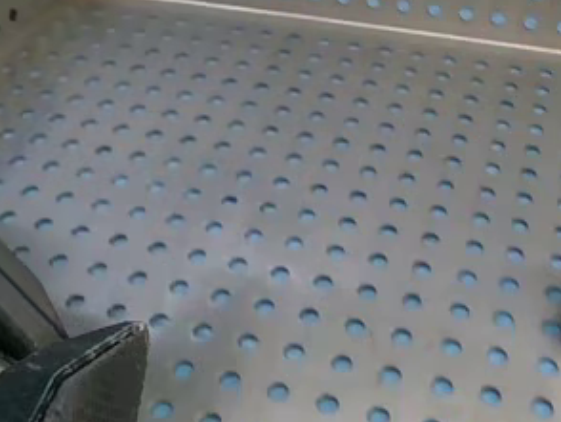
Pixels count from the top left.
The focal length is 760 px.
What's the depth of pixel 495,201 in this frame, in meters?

Close to 0.272 m.

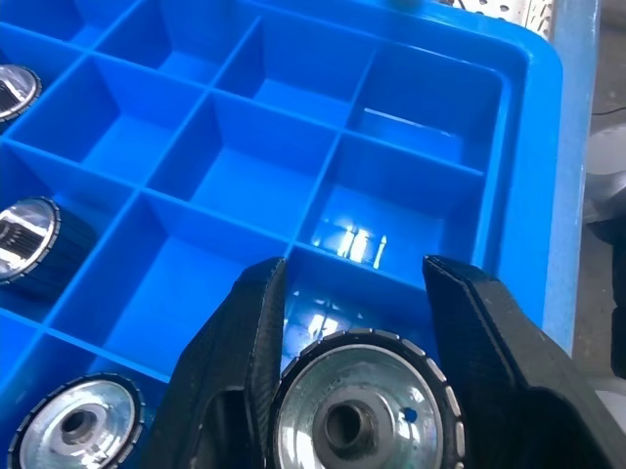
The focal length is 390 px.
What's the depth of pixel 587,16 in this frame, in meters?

Close to 0.246 m.

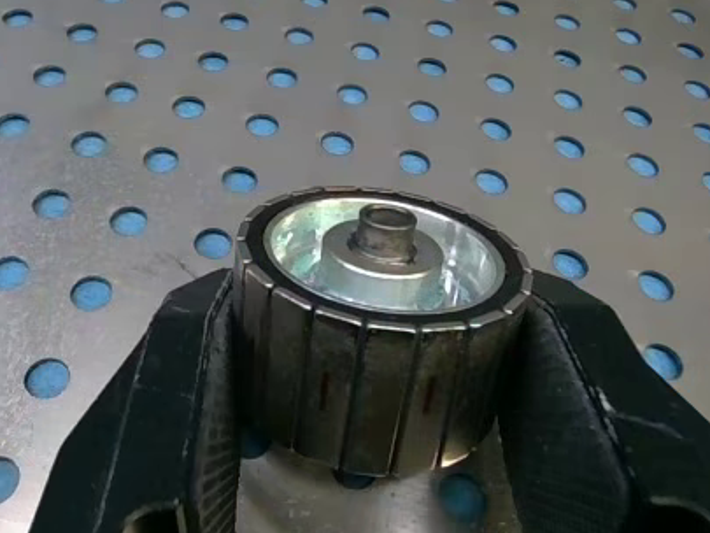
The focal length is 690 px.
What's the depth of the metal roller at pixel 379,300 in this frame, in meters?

Close to 0.082 m.

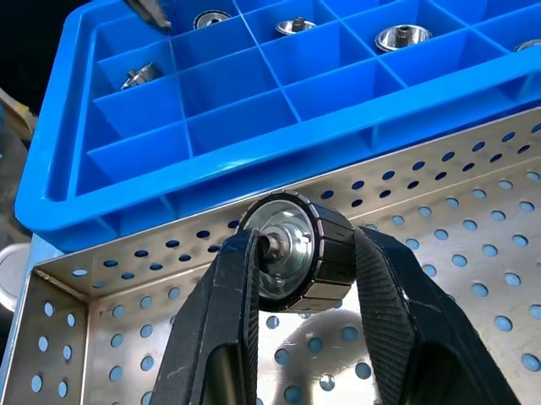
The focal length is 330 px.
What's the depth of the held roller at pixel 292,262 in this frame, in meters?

Close to 0.095 m.

